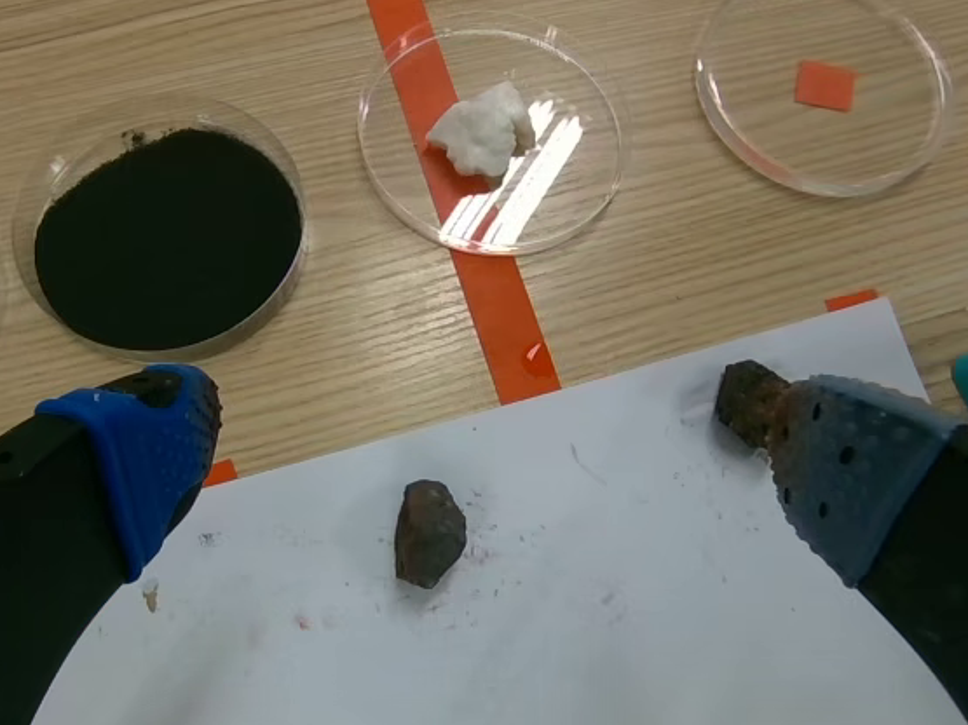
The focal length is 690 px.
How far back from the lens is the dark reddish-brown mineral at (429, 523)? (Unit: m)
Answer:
approx. 0.183 metres
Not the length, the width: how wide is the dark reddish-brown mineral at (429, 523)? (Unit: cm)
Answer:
approx. 1.9 centimetres
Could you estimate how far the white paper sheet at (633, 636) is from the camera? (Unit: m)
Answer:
approx. 0.196 metres
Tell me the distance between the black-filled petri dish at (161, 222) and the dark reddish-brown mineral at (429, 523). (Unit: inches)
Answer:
approx. 5.1 inches
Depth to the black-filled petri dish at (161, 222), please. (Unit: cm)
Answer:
approx. 21.9 centimetres
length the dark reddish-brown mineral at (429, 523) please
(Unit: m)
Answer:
approx. 0.029 metres
